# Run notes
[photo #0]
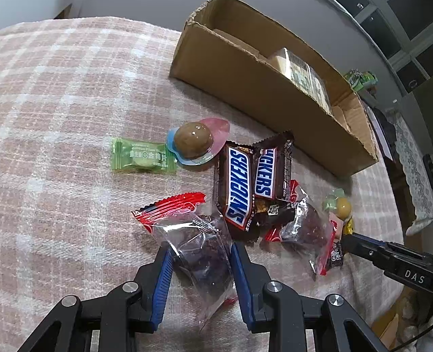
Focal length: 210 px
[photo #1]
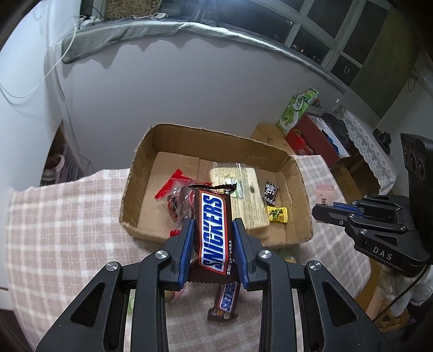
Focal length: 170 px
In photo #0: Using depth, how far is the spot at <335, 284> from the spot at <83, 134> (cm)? 27.4 cm
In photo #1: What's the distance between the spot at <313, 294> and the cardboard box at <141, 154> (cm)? 23.9 cm
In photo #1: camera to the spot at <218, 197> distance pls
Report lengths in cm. 11.9 cm
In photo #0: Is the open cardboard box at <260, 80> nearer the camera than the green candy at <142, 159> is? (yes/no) no
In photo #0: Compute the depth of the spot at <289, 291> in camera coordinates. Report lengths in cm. 7.0 cm
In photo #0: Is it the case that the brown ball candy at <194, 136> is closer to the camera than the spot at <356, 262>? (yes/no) yes
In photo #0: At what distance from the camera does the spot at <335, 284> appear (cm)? 17.7 cm
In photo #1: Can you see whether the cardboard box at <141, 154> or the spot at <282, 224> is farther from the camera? the spot at <282, 224>
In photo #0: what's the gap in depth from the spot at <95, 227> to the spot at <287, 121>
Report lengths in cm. 8.9 cm
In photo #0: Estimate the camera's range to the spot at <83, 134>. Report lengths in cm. 12.8 cm
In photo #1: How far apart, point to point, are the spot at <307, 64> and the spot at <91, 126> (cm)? 104.6 cm
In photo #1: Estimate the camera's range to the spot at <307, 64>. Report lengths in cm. 57.9 cm
